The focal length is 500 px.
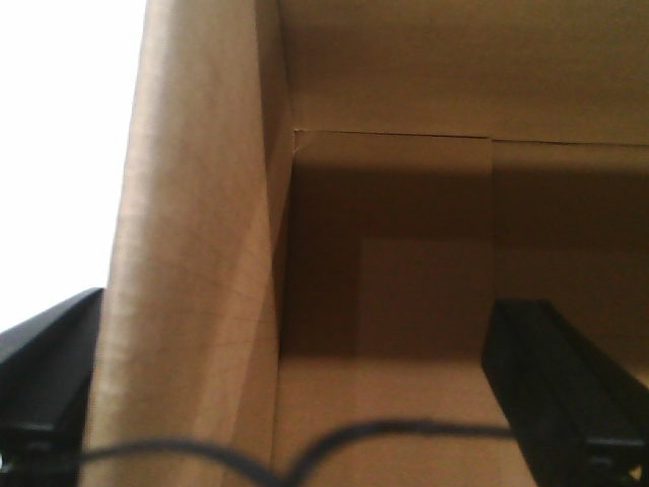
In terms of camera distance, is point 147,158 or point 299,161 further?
point 299,161

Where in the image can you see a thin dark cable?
(406,427)

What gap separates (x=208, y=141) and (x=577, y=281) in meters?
0.283

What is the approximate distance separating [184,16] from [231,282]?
0.257ft

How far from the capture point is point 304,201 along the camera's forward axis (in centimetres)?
32.9

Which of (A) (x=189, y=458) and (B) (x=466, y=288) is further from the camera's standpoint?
(B) (x=466, y=288)

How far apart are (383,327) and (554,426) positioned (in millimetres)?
220

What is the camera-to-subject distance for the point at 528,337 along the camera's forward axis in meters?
0.103

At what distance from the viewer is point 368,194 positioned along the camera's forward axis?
0.332 meters

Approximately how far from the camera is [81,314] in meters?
0.103

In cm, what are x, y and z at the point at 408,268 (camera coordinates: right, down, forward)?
(6.0, 3.0, 31.7)

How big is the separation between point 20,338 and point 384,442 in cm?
23.5

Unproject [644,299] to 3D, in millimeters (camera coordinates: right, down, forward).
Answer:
(207, 49, 315)

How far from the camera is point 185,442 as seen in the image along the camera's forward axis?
10.5cm

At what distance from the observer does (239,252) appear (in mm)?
161

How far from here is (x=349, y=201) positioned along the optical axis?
330mm

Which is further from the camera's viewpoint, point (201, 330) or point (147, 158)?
point (201, 330)

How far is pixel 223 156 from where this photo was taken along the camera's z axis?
135 mm
